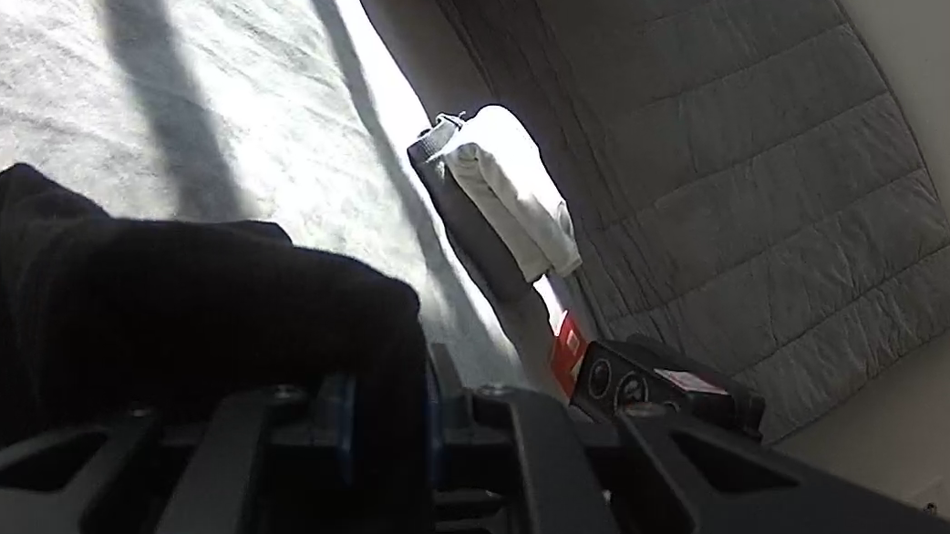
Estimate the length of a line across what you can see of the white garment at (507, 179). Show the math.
Real span ≈ 18.8 cm
Edges: (467, 122), (572, 270)
Span in the image = sqrt((572 - 467)^2 + (270 - 122)^2) = 181 px
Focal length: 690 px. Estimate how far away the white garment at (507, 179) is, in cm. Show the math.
Distance from the camera = focal length * real span / span in the image = 690 * 18.8 / 181 = 71.7 cm
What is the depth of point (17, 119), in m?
0.27
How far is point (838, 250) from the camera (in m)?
0.88
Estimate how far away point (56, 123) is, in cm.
28.5
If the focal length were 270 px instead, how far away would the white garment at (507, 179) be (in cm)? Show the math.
Distance from the camera = focal length * real span / span in the image = 270 * 18.8 / 181 = 28.0 cm
